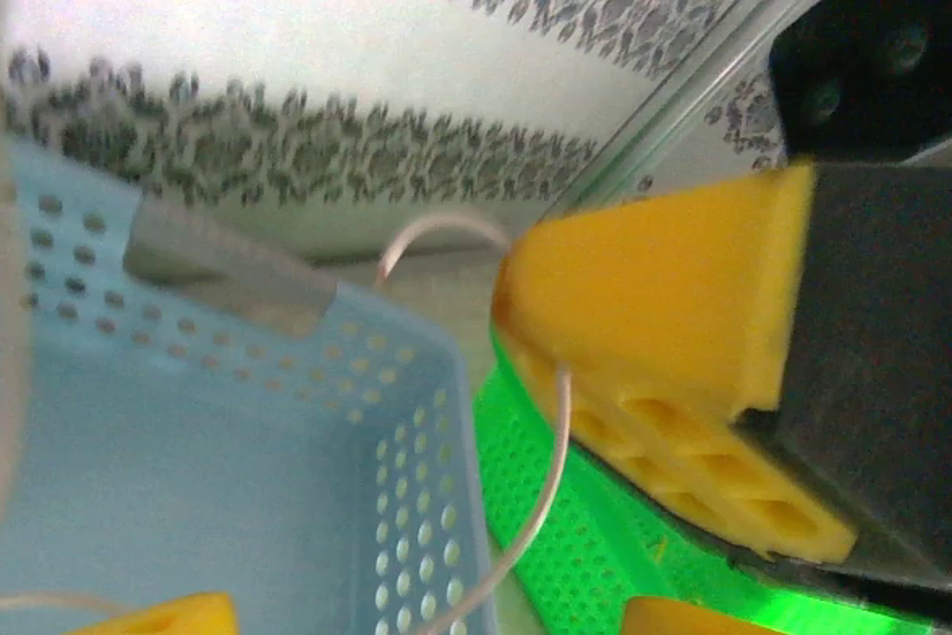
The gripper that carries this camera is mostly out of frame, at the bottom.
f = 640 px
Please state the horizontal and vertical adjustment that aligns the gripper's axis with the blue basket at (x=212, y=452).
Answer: 9.4 centimetres left, 7.2 centimetres down.
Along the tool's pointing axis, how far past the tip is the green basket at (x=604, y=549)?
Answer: Around 15.0 centimetres.
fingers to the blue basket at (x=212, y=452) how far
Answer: Around 20.5 centimetres.
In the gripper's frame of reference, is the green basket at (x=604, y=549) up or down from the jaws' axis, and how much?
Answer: 11.0 centimetres down.
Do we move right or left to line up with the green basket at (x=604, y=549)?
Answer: Right.
